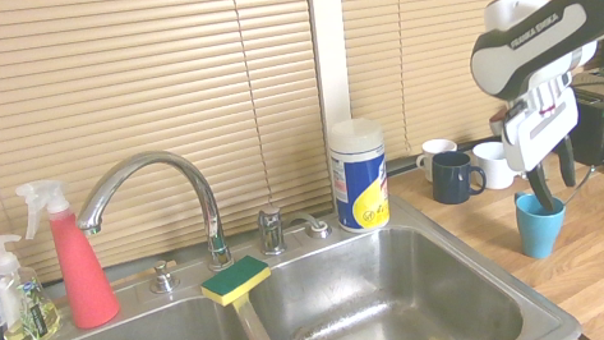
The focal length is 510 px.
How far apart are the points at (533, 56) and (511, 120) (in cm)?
17.9
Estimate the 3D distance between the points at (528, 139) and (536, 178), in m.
0.078
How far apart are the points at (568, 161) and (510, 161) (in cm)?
15.7
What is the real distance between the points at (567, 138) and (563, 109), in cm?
5.2
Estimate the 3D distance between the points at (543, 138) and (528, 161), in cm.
6.0
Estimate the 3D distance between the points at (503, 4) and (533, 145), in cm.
21.7
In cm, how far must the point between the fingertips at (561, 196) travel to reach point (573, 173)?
4.9
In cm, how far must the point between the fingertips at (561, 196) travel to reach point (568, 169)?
5.1
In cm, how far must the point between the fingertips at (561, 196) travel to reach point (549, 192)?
5.9
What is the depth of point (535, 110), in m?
0.801
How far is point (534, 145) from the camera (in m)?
0.791
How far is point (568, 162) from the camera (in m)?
0.883
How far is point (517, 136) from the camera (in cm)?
76.6
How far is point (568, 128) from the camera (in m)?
0.866
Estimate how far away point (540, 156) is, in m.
0.804
